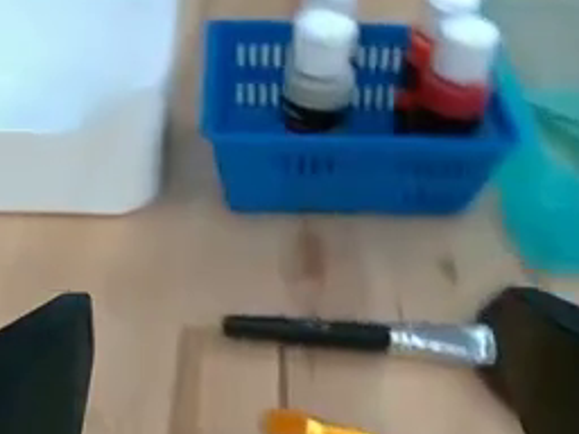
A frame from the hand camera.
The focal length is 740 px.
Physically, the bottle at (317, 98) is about 6 cm in length.
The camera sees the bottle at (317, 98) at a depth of 34 cm.
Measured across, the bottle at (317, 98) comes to 3 cm.
